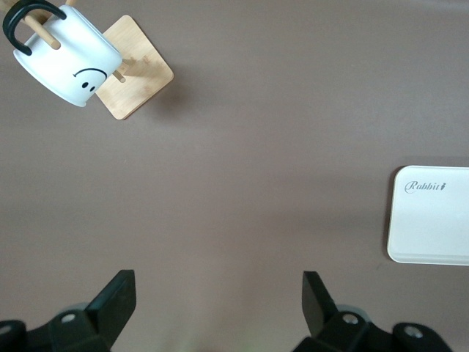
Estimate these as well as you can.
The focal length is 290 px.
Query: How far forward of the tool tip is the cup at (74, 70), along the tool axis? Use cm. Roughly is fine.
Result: 19
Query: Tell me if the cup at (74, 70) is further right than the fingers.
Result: No
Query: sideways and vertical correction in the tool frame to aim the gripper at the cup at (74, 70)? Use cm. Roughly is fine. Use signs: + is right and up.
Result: [-18, 18]
